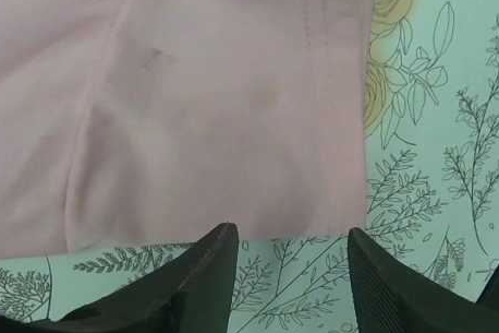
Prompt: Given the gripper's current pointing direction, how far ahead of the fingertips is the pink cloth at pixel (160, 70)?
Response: Around 2.2 inches to go.

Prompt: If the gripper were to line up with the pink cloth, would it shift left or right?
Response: For the pink cloth, it's left.

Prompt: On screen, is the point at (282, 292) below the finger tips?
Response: Yes.

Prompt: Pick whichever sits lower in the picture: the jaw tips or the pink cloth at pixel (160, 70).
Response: The jaw tips are lower in the picture.

